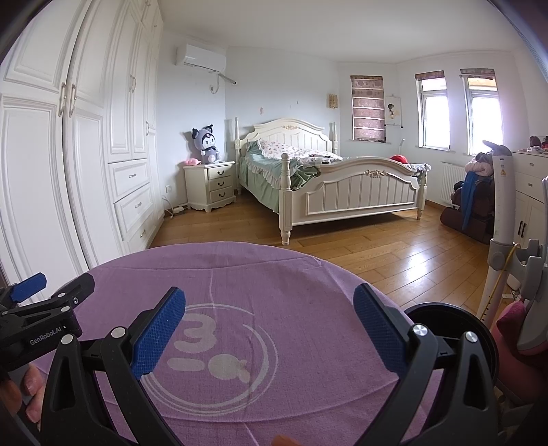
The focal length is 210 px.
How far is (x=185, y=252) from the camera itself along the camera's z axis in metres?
0.375

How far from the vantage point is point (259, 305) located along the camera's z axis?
0.845 ft

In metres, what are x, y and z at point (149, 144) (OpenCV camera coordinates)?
(-1.196, -0.844, 1.734)

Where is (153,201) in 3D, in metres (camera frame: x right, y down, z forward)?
(-1.173, -0.280, 1.902)

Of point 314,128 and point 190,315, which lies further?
point 314,128

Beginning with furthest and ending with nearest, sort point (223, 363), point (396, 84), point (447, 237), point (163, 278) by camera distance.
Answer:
point (396, 84) > point (447, 237) > point (163, 278) > point (223, 363)

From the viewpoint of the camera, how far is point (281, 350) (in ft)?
0.626

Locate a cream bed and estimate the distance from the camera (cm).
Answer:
[343,192], 171.0 cm

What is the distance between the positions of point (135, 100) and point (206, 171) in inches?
52.01

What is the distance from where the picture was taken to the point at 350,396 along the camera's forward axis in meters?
0.131

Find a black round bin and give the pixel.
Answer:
[446, 313]

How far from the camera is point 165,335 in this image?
0.086 m

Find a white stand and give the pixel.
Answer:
(502, 220)

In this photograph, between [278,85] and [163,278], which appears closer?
[163,278]

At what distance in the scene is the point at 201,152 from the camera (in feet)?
8.701

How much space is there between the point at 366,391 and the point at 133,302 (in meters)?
0.310

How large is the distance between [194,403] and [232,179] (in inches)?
115.11

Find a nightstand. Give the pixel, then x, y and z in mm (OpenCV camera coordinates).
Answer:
(211, 184), at (-733, -567, 2570)

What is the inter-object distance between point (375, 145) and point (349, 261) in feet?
10.159

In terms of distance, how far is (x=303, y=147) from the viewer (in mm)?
3502

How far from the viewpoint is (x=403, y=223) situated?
2.019 metres
